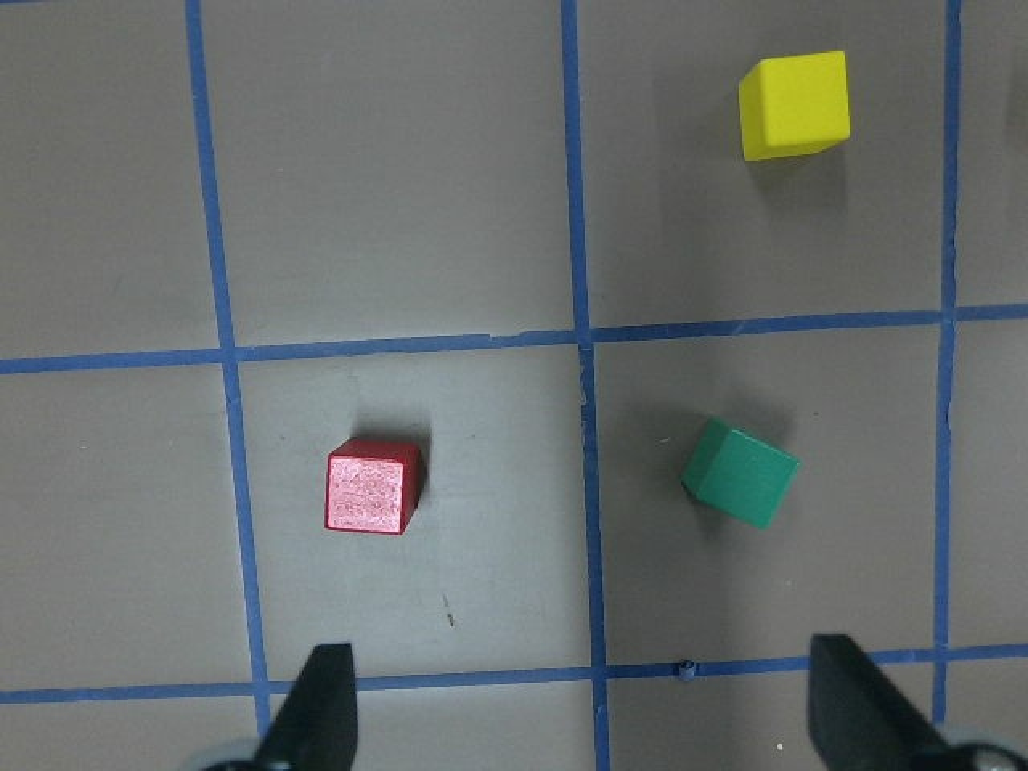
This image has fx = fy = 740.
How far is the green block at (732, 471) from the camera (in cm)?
45.1
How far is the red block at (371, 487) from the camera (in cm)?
49.6
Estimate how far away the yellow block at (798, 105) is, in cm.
43.2
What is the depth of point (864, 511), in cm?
51.8
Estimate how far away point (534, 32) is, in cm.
48.1
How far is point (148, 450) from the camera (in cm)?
51.7
